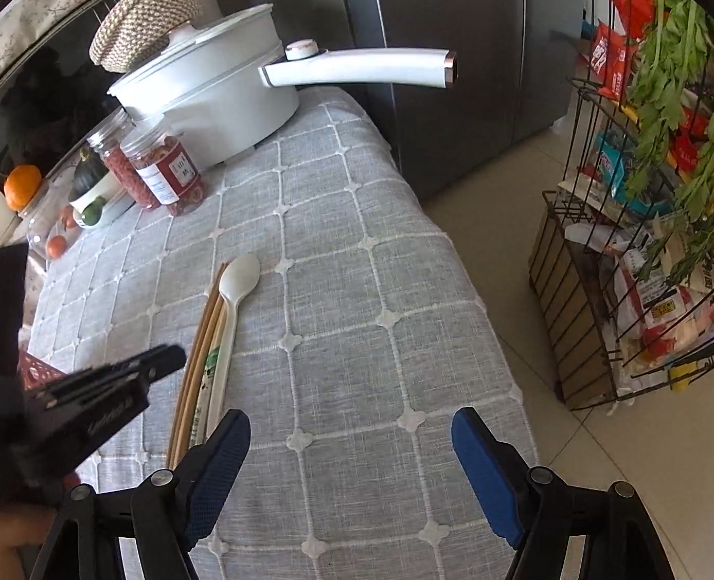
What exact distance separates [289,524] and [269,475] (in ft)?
0.11

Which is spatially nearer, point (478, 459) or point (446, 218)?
point (478, 459)

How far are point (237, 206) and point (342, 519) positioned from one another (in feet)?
0.99

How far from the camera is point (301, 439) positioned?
18.0 cm

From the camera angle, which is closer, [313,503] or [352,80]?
[313,503]

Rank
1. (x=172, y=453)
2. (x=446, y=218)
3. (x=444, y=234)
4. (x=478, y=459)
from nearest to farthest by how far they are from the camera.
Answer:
(x=478, y=459), (x=172, y=453), (x=444, y=234), (x=446, y=218)

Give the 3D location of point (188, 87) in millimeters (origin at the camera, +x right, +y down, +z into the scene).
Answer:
(-177, -225, 255)

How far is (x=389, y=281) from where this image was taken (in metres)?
0.23

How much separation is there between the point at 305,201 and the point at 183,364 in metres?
0.18

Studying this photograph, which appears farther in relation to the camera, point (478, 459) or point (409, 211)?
point (409, 211)

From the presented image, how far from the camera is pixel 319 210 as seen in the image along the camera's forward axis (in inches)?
11.16

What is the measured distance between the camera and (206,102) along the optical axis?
10.95 inches

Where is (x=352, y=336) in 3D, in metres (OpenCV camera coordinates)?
(-0.003, 0.031, 0.213)

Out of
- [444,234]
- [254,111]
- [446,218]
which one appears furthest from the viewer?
[446,218]

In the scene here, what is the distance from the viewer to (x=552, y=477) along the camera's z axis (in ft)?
0.20

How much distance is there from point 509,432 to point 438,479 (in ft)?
0.17

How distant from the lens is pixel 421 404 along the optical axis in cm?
17.8

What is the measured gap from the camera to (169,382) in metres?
0.22

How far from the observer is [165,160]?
269 mm

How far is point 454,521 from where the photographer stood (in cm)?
13.5

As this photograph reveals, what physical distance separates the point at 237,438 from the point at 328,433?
9.6 cm

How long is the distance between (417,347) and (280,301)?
109 mm

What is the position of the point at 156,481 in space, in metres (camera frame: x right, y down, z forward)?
(-0.055, 0.049, 0.061)
